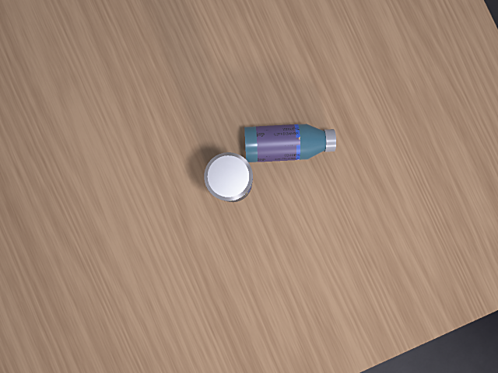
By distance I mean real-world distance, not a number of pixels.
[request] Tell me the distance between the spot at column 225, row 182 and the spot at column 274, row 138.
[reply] 12 cm
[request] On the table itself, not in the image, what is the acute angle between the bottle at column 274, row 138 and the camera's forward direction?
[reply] 87 deg
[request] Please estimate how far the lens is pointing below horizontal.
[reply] 87 deg
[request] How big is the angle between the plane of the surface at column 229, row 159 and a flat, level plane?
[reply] 2 deg
